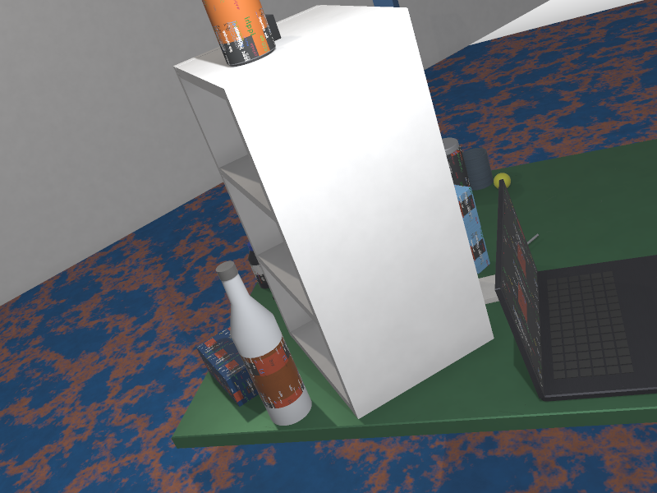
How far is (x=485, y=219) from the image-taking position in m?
1.525

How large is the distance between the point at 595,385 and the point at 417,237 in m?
0.335

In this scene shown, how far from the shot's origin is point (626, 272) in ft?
3.899

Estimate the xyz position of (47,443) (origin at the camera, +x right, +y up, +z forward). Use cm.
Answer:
(-108.8, -76.1, 263.5)

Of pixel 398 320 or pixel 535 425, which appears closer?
pixel 535 425

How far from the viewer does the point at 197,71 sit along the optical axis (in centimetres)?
101.0

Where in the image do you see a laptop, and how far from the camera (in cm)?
[578,318], 112.4 cm

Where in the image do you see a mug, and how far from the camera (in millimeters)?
[478, 168], 1633 millimeters

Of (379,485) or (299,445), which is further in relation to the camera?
(299,445)

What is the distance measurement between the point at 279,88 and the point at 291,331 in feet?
1.996

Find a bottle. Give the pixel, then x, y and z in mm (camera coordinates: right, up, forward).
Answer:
(264,352), at (-101, -167, 1078)

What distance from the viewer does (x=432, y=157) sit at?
1003 mm

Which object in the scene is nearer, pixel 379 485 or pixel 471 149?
pixel 471 149

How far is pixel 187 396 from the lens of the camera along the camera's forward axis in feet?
8.539

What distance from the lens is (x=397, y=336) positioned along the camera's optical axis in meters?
1.084

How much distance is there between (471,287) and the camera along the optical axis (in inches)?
43.83

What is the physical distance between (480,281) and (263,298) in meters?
0.501

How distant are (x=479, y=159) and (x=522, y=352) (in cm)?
74.9

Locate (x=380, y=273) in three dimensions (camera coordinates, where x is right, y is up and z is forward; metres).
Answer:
(0.079, -0.040, 1.032)

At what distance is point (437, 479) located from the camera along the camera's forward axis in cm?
188.8
